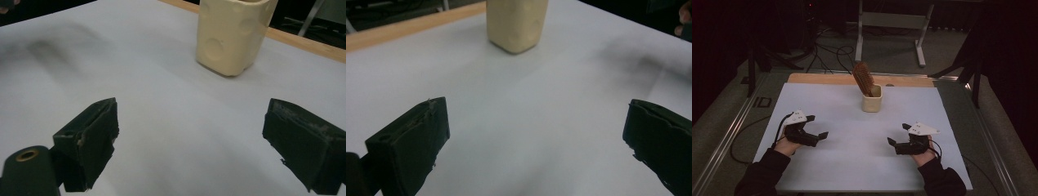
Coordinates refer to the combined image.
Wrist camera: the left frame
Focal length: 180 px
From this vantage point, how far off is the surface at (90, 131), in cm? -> Estimated at 6.7 cm.
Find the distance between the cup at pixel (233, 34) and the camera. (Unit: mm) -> The cup at pixel (233, 34) sits about 219 mm away.
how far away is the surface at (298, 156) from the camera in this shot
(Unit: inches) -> About 2.8 in.
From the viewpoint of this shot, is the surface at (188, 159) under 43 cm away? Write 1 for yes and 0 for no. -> 1
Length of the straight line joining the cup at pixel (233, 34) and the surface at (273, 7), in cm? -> Approximately 6.4 cm.
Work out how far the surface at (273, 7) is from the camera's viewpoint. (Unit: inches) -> 8.8 in.
